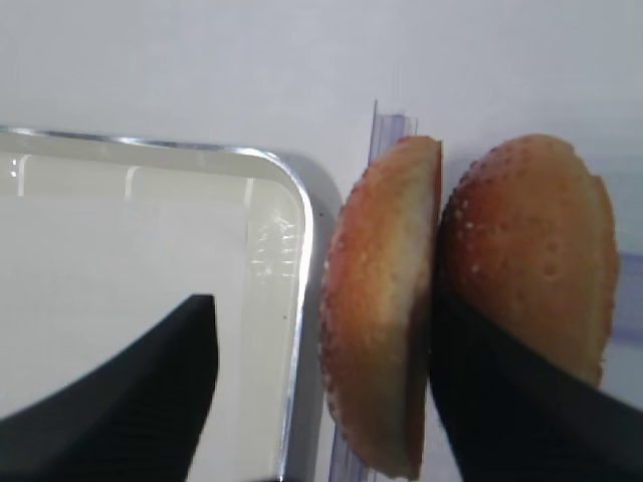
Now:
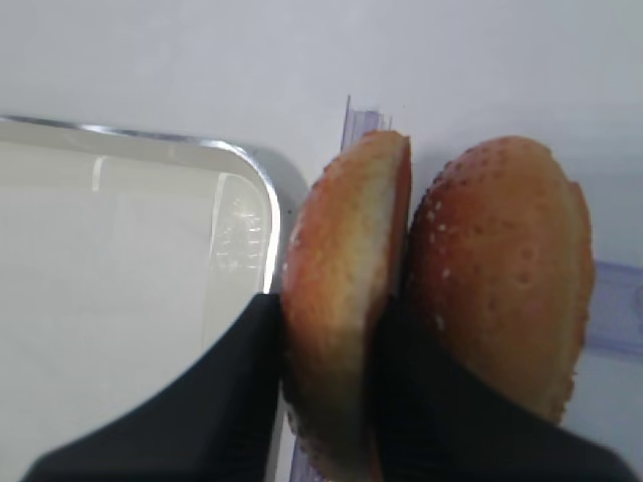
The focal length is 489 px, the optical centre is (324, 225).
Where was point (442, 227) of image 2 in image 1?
[469, 225]
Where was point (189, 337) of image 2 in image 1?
[230, 337]
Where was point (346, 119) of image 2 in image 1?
[373, 124]
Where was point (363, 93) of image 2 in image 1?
[387, 97]
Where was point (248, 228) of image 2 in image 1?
[282, 231]
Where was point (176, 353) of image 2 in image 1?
hidden
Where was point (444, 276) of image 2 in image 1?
[473, 272]
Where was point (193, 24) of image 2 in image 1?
[223, 39]
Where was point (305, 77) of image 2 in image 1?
[332, 85]
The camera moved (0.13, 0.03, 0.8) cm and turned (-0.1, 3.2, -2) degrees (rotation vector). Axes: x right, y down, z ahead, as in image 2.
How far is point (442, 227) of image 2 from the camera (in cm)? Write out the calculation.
In image 1: (469, 225)
Lens distortion: small
Corrected for the turn = (469, 225) rotated by (0.1, -3.2, 2) degrees = (440, 229)
Shift in x = 440 − 442 = -2 px, too small to triangulate
Estimated depth ≈ 12.2 cm
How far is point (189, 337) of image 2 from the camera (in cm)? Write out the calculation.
In image 1: (230, 337)
Lens distortion: small
Corrected for the turn = (230, 337) rotated by (0.1, -3.2, 2) degrees = (197, 334)
Shift in x = 197 − 189 = 8 px, too small to triangulate
Estimated depth ≈ 21.6 cm
